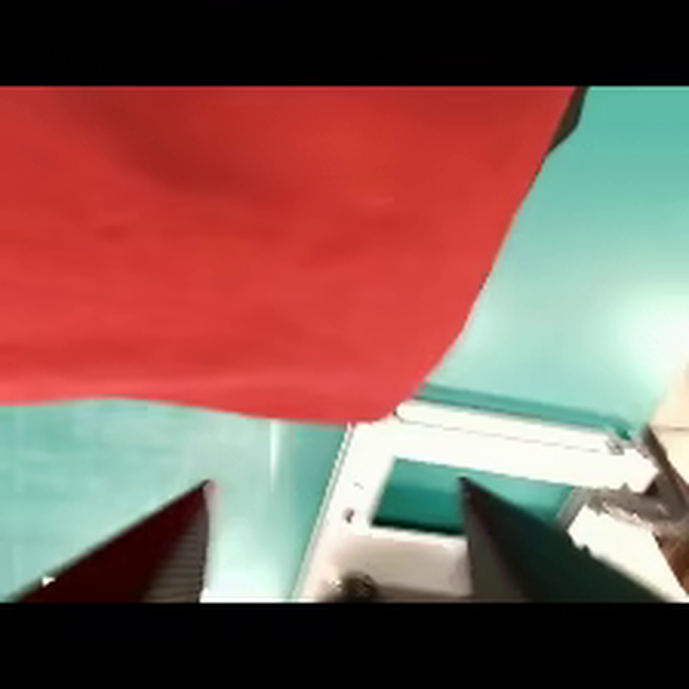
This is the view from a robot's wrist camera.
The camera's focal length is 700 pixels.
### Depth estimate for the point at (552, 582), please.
Estimated at 112 millimeters.

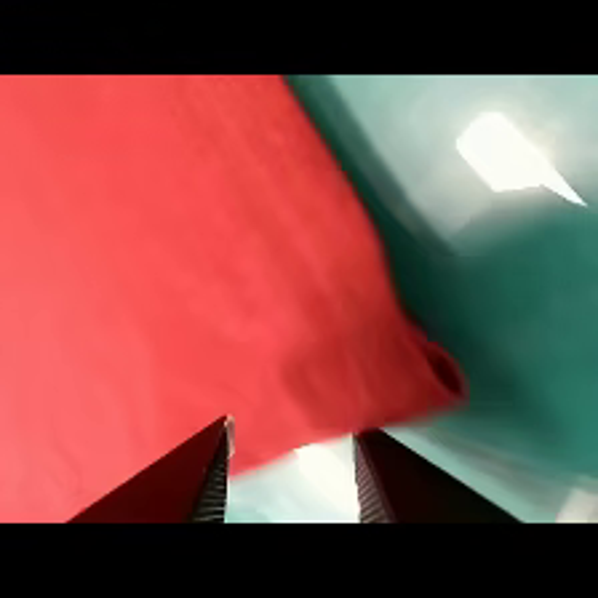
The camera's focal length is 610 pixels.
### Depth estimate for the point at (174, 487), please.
Estimated at 124 millimeters.

